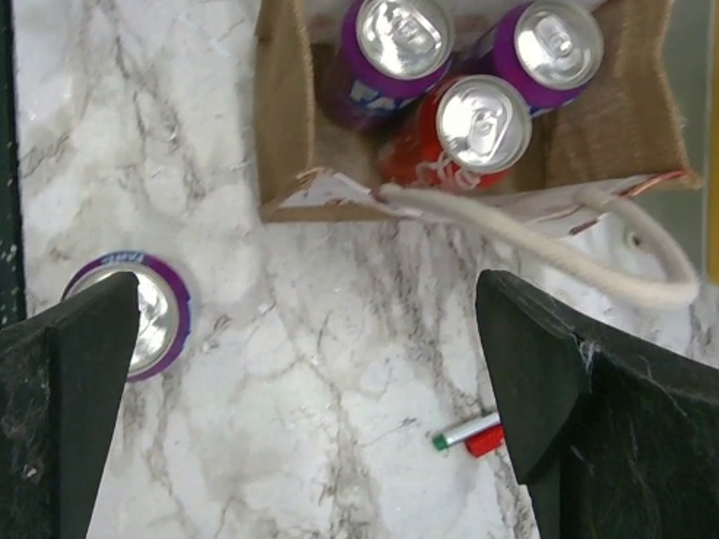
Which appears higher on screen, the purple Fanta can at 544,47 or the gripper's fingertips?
The purple Fanta can at 544,47.
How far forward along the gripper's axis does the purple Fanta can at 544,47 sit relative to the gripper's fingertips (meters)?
About 0.195 m.
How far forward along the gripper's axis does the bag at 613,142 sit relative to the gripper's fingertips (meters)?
About 0.158 m.
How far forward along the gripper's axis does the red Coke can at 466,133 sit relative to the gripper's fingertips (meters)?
About 0.147 m.
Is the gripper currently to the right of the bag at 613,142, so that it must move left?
No.
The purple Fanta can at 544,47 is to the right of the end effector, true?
Yes.
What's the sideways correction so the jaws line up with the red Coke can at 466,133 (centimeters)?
Right: 8.0 cm.
